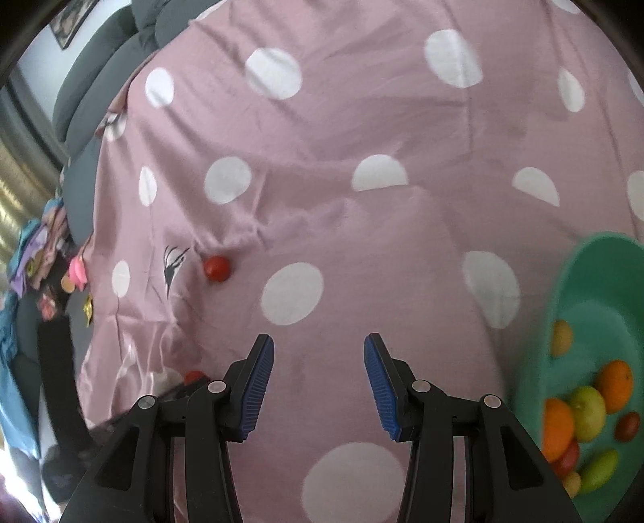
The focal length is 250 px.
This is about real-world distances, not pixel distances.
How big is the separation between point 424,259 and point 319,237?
0.114m

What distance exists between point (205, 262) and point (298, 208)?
0.137 m

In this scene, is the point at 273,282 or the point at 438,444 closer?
the point at 438,444

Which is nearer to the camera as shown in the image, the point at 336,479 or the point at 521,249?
the point at 336,479

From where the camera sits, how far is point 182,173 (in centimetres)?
29.1

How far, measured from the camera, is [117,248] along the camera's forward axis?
37.1 centimetres

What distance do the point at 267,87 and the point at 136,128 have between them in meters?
0.256

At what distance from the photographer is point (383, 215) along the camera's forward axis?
0.769ft

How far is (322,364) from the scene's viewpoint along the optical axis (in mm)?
194

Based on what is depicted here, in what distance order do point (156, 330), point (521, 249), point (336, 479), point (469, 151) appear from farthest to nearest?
point (156, 330)
point (469, 151)
point (521, 249)
point (336, 479)

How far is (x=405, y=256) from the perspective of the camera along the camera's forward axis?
0.212m

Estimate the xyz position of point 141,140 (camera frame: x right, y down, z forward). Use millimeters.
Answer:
(-293, -219, 281)

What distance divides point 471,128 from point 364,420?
0.316 meters

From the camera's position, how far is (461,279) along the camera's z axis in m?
0.156

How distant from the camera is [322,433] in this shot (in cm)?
15.9

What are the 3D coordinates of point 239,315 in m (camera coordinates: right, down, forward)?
(-0.087, 0.044, 0.254)

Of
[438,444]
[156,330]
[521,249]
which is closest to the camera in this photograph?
[438,444]

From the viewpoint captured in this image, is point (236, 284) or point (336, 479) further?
point (236, 284)

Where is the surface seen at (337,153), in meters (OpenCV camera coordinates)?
(0.021, -0.149, 0.278)

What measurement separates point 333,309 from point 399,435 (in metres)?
0.157

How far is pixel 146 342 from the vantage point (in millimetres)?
284

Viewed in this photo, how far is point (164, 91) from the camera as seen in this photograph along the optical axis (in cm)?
23.2

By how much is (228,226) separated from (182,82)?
0.228 m
